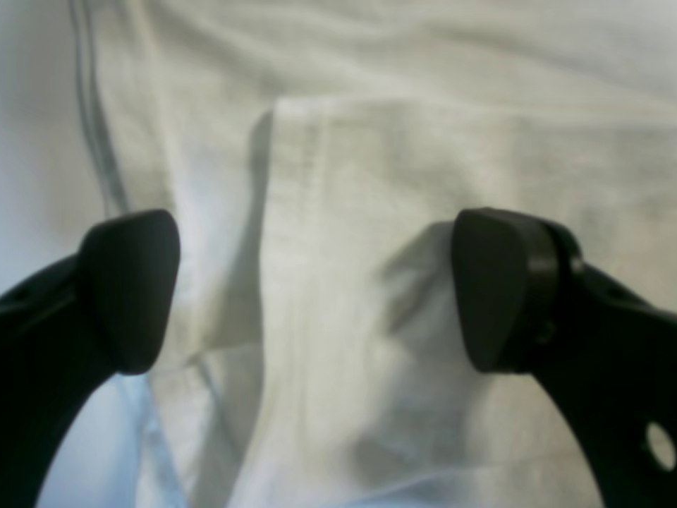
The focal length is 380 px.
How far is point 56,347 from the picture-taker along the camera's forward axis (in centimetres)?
6.1

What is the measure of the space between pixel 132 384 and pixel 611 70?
188mm

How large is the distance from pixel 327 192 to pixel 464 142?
4.6 centimetres

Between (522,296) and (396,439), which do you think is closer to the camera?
(522,296)

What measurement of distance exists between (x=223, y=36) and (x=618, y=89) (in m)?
0.128

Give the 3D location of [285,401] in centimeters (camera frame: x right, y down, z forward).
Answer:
(-1.4, 4.0, 10.2)

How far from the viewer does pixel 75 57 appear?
0.417 ft

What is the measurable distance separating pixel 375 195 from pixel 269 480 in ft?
0.293

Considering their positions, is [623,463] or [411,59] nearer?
[623,463]

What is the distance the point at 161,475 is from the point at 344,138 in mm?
125

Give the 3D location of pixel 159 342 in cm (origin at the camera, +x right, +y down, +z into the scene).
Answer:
(-4.3, 2.1, 9.0)

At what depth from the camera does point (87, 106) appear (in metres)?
0.127

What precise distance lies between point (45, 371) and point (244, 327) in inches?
2.64

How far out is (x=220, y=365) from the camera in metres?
0.122

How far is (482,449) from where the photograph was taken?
0.102 metres

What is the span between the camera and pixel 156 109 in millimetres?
125

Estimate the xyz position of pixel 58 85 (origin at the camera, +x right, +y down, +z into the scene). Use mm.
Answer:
(-96, -58, 128)

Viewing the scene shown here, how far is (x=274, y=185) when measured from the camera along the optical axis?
124 mm

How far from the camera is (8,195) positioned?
0.128 metres

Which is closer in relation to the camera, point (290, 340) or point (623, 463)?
point (623, 463)

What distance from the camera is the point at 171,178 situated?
0.410 ft
